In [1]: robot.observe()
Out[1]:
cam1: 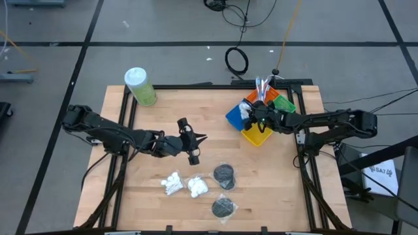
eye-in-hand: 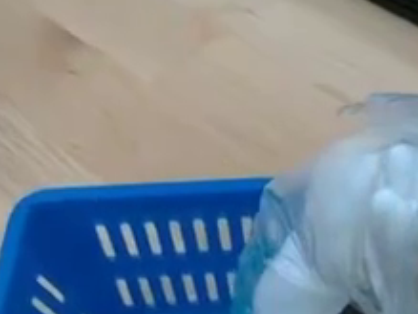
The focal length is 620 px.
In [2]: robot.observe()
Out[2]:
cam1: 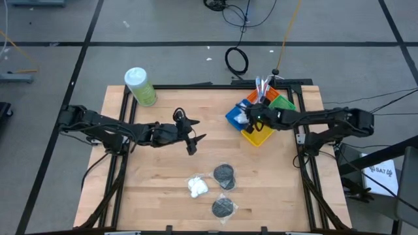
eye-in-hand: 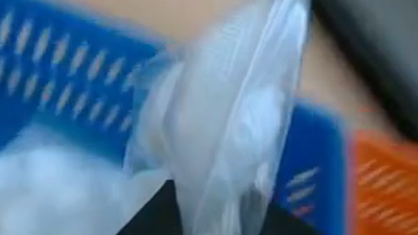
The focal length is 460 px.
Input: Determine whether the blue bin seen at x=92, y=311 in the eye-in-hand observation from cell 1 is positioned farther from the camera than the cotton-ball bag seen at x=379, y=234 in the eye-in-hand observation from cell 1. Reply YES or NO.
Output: YES.
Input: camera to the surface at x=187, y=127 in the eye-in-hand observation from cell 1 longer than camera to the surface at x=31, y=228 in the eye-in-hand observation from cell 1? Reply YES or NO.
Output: YES.
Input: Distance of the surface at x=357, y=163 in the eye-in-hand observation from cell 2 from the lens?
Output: Around 19.0cm.
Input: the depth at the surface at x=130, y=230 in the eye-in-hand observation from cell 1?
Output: Around 18.6cm.
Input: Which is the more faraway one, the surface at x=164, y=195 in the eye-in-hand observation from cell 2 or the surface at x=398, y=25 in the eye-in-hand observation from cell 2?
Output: The surface at x=398, y=25 in the eye-in-hand observation from cell 2.
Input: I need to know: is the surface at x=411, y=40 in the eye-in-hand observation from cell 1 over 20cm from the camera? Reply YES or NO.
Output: YES.
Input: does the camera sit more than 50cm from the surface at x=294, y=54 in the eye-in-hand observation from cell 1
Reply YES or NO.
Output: NO.
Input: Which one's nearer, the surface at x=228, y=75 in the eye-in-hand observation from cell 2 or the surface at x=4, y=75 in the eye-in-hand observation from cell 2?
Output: The surface at x=228, y=75 in the eye-in-hand observation from cell 2.
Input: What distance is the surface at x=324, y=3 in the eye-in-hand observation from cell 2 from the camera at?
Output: Around 28.0cm.
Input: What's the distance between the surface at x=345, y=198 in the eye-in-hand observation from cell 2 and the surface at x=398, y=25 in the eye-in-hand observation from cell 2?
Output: Around 178.2cm.
